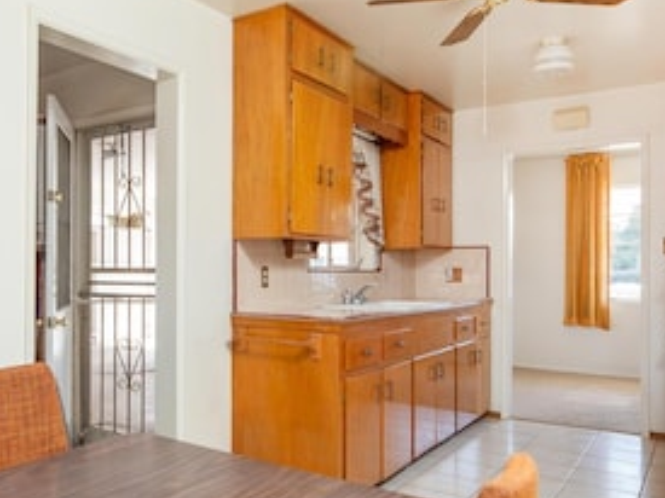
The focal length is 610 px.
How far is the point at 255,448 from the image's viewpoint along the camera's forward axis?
10.2 feet

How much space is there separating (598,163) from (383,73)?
3751 mm

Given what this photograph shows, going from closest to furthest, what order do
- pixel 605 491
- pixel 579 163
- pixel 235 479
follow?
pixel 235 479
pixel 605 491
pixel 579 163

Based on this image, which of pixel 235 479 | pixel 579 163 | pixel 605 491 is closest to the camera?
pixel 235 479

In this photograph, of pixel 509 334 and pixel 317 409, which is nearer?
pixel 317 409

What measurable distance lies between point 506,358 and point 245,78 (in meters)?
3.27

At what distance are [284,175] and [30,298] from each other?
1.50 m

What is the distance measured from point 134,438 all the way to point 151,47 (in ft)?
6.11

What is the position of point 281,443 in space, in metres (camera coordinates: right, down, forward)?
(-0.28, 0.98, 3.05)

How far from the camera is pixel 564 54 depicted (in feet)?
12.7

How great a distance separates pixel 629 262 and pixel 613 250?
0.21 metres

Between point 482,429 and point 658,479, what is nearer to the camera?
point 658,479

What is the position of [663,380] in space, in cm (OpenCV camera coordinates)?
(217, 94, 498)

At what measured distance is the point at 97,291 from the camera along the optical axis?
12.1 ft

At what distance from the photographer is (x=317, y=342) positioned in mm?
3000

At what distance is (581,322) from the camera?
7523mm

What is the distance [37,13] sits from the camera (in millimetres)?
2113

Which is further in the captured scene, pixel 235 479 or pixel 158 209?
pixel 158 209

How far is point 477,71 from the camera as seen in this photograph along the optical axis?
4499 mm

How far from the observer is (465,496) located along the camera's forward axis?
3.36 m

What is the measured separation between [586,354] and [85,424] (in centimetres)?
574

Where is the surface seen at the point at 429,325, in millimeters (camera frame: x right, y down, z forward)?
(533, 483, 4063)

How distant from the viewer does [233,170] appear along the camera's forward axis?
328cm
